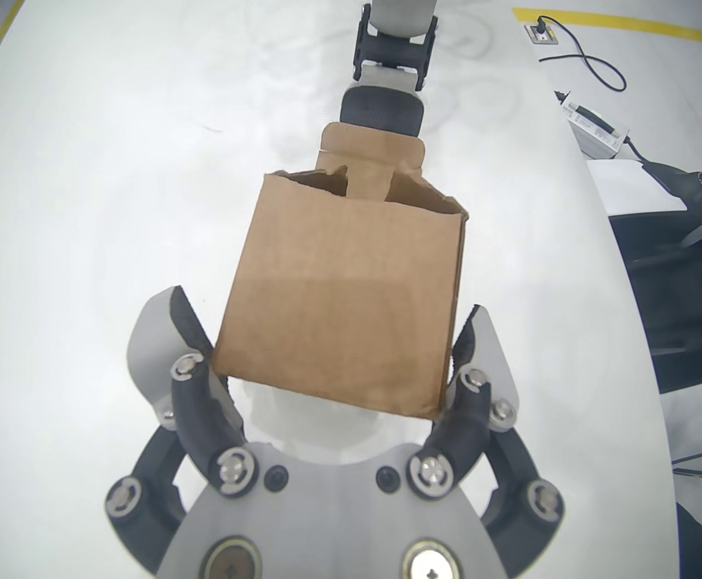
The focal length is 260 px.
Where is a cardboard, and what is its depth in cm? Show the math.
Pixel: (342, 302)
Edges: (246, 239), (457, 288)
Apparent span = sqrt((457 - 246)^2 + (288 - 239)^2) = 217 px
True span: about 8.5 cm
Distance from the camera = focal length * true span / apparent span = 260 * 8.5 / 217 = 10.2 cm
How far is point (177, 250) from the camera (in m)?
0.184
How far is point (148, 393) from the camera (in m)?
0.081
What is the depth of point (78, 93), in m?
0.222
